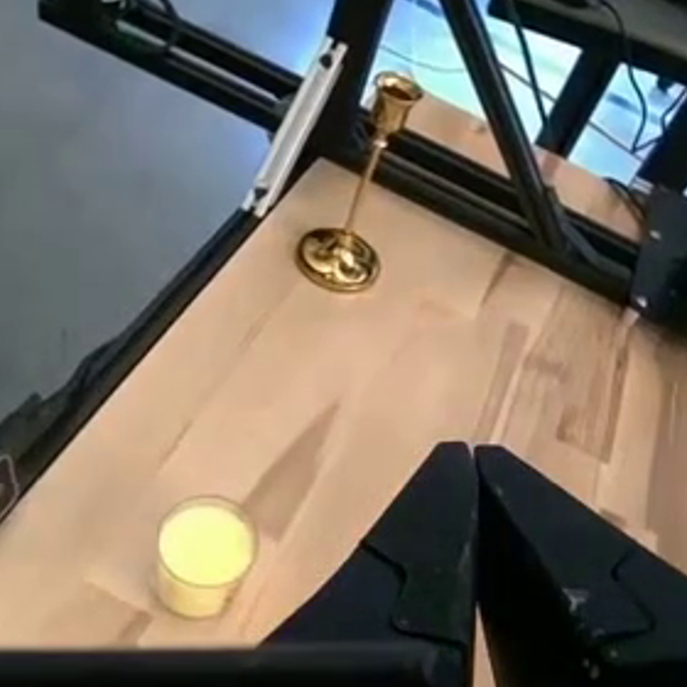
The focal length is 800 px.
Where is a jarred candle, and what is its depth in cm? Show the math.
Location: (204, 531)
Endpoints: (207, 496), (207, 617)
Span in pixels = 617 - 496 = 121 px
True span ~ 6.1 cm
Distance = focal length * true span / span in pixels = 800 * 6.1 / 121 = 40.3 cm
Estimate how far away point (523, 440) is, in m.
0.568
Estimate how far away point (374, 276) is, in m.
0.630
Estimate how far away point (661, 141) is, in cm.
113.1
